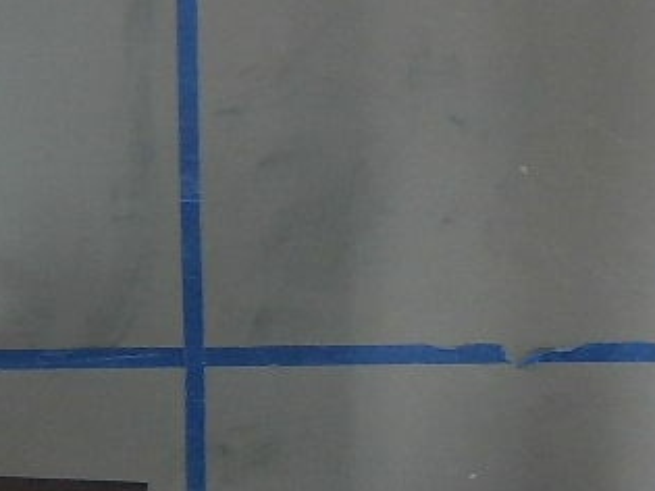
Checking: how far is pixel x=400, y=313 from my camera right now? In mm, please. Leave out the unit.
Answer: 480
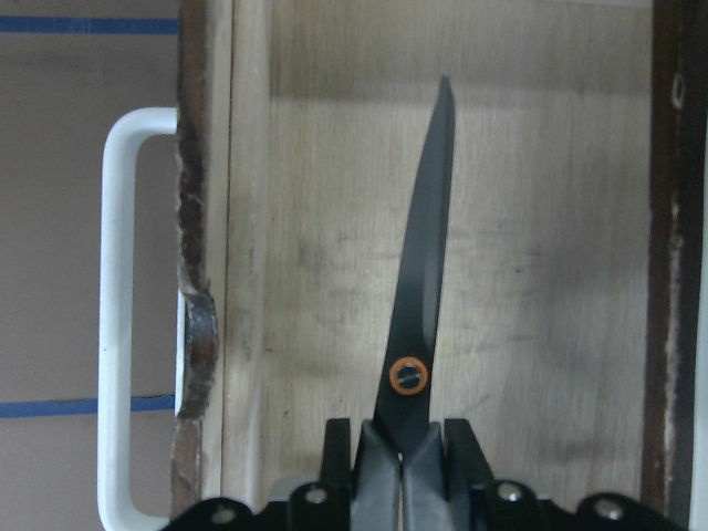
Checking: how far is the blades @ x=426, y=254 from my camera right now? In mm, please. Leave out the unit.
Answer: 152
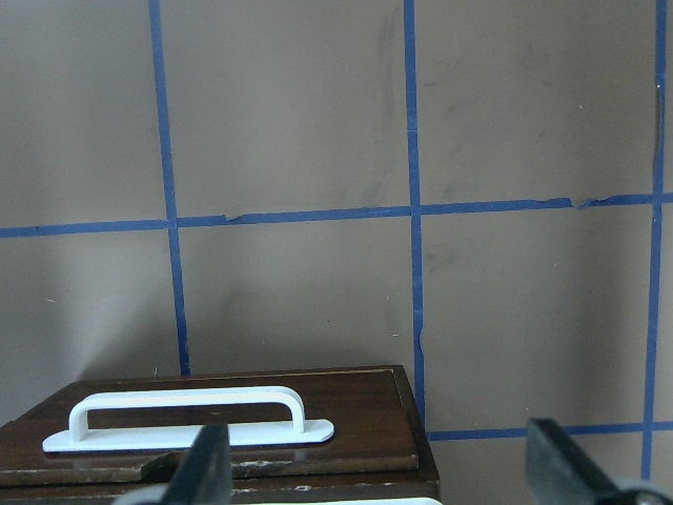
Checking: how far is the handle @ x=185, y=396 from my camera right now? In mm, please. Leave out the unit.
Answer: 336
